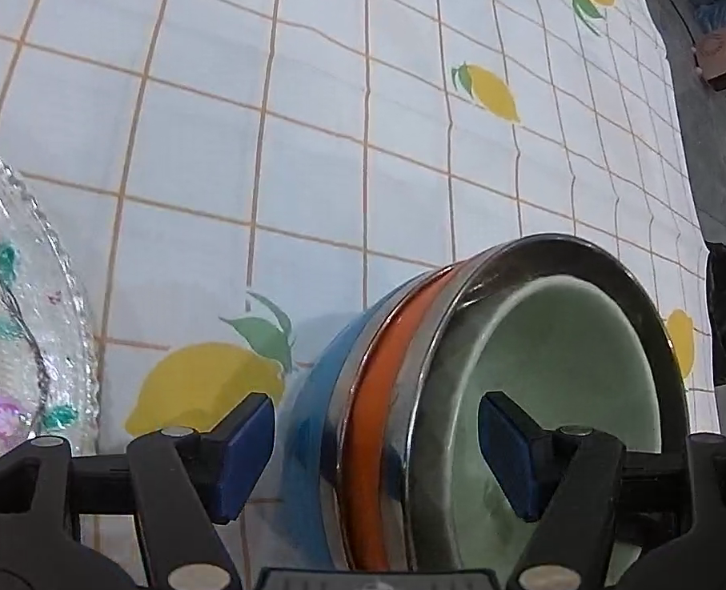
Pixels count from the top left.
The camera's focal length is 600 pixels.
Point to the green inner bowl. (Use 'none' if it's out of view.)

(559, 369)

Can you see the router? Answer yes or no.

No.

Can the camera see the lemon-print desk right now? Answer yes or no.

Yes.

